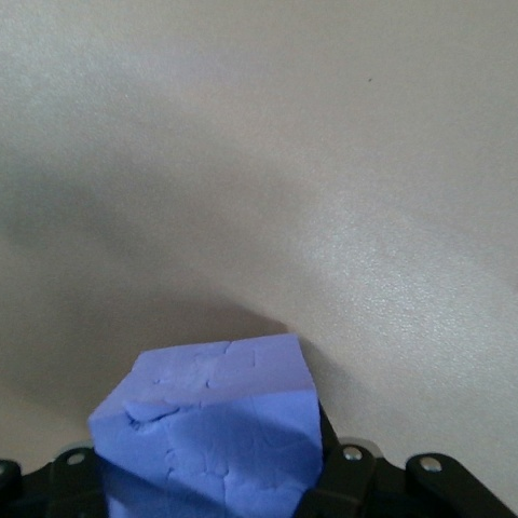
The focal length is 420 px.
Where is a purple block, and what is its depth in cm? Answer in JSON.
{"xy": [208, 432], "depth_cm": 11.1}
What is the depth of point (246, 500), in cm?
11.1
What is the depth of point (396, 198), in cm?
17.0
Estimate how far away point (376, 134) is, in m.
0.17
